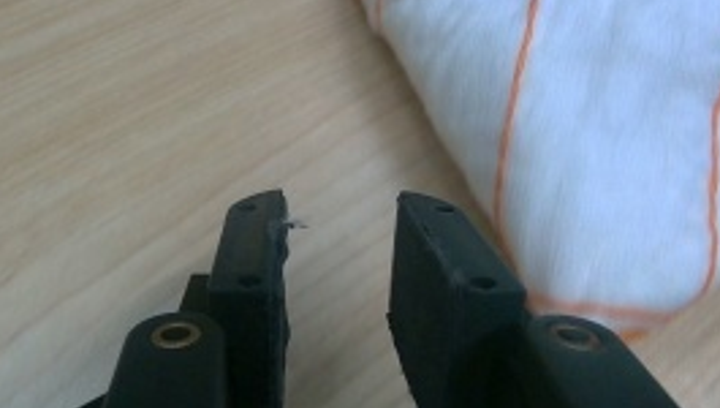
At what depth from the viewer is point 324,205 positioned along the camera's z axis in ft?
0.495

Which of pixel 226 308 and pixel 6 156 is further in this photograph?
pixel 6 156

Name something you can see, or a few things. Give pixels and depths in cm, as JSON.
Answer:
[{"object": "cloth", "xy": [648, 102], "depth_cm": 14.7}]

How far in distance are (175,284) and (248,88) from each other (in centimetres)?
6.2

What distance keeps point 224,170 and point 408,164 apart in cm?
4.9

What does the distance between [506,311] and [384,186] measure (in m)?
0.081

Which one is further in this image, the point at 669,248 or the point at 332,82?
the point at 332,82

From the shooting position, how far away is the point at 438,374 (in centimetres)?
8.3

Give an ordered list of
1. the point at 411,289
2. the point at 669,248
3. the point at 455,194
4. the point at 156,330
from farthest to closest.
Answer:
the point at 455,194, the point at 669,248, the point at 411,289, the point at 156,330

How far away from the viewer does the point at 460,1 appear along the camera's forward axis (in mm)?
158

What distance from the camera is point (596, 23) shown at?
6.14 inches

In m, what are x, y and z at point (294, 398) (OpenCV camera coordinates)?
(-0.014, 0.042, 0.125)

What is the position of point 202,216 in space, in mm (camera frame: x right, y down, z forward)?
(-40, 3, 145)

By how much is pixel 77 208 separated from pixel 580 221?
116 mm

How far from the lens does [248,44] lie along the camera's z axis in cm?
17.6

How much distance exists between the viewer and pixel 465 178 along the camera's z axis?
15.2 centimetres

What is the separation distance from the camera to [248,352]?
78 mm

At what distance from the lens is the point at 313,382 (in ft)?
0.419
